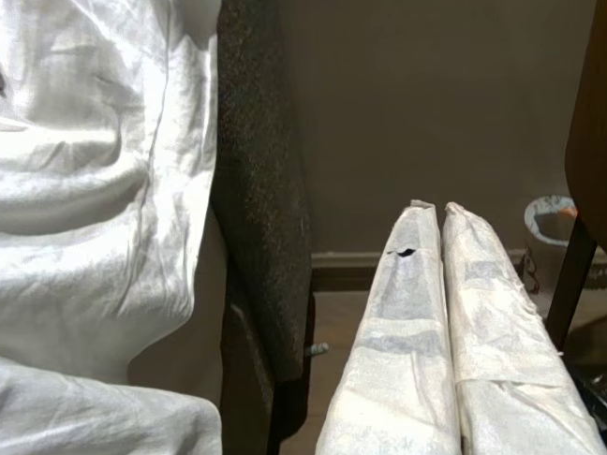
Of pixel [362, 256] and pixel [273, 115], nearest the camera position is pixel [273, 115].
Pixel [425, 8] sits 26.1 in from the camera.
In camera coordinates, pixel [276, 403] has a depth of 33.0 in.
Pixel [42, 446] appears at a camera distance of 9.2 in.
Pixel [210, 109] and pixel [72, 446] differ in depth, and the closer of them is pixel [72, 446].
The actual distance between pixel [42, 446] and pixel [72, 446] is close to 0.4 in.
